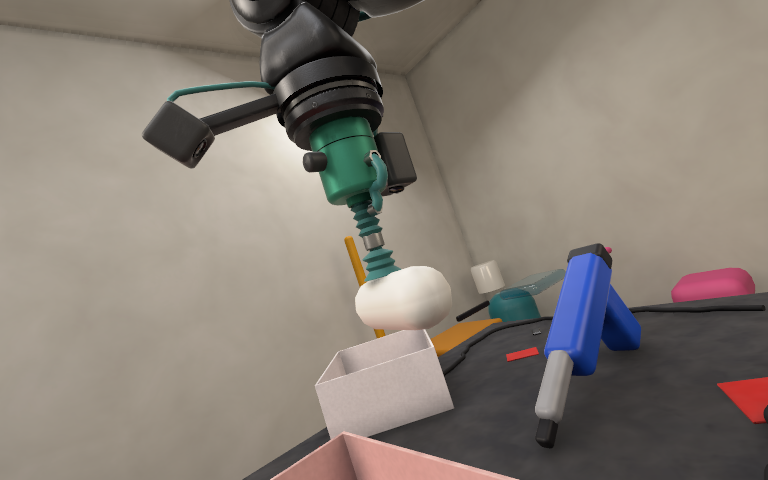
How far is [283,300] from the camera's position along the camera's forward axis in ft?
6.74

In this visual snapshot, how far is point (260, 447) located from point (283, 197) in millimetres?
1364

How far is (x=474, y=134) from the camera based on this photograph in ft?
9.37

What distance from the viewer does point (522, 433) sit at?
0.48 m

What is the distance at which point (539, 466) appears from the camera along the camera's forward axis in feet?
1.32

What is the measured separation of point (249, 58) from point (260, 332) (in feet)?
5.74

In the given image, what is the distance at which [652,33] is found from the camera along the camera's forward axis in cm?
192.8

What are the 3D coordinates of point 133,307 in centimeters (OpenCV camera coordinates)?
(-113.8, 30.7, 163.7)

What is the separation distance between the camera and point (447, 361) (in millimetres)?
897

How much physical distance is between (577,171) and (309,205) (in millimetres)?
1752

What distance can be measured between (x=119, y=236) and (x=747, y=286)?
2.85 m

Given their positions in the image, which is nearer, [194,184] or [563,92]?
[194,184]

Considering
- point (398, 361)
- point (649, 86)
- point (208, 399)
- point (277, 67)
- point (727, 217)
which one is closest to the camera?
point (277, 67)

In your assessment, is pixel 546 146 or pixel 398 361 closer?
pixel 398 361

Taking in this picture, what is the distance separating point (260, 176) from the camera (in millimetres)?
2177

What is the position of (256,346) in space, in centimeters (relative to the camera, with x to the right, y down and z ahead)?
(-67.2, 56.2, 190.1)

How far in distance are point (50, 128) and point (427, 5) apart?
2.27 meters

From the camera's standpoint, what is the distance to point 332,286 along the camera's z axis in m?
2.26

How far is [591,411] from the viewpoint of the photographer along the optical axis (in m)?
0.47

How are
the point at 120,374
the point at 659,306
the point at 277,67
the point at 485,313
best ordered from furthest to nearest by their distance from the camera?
the point at 485,313 > the point at 120,374 > the point at 659,306 > the point at 277,67

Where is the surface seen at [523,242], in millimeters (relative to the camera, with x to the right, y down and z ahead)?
(1055, 19, 2726)

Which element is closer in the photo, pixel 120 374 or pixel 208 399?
pixel 120 374

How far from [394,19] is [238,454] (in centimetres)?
276.5
